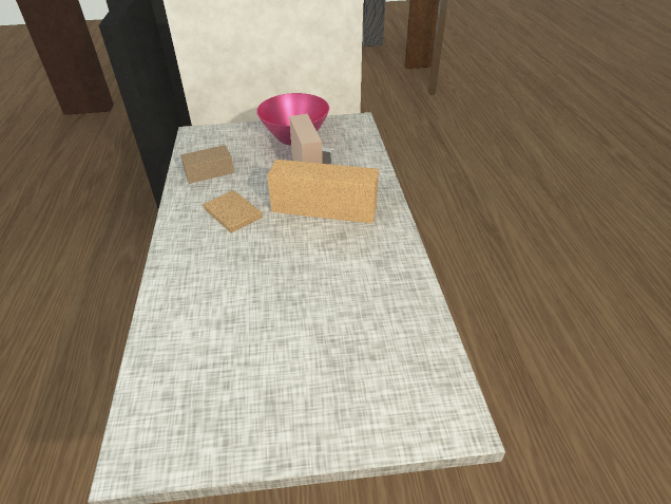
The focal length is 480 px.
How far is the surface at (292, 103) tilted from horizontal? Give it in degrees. 62 deg
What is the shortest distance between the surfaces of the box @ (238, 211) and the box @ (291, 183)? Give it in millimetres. 24 mm
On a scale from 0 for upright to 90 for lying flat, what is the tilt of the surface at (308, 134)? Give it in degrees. 90 deg
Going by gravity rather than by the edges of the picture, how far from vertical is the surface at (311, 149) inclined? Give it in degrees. 0 deg
